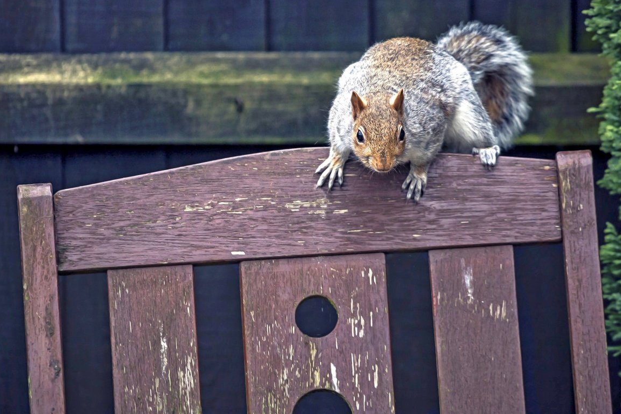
I'd like the distance from the camera to the squirrel at column 427, row 102.
0.927 m
